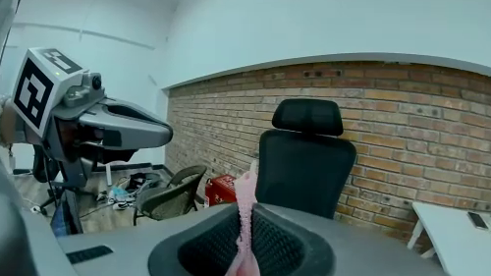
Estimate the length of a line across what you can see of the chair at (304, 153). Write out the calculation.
Actual size ≈ 60.4 cm
Edges: (259, 143), (353, 165)
Size in pixels = sqrt((353 - 259)^2 + (165 - 143)^2) = 97 px
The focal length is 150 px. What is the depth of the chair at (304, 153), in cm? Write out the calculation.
Depth = focal length * actual size / size in pixels = 150 * 60.4 / 97 = 93.4 cm
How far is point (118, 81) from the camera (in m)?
2.212
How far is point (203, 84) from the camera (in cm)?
198.0
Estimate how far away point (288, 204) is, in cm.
82.2
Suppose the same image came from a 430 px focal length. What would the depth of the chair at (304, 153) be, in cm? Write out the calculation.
Depth = focal length * actual size / size in pixels = 430 * 60.4 / 97 = 267.8 cm
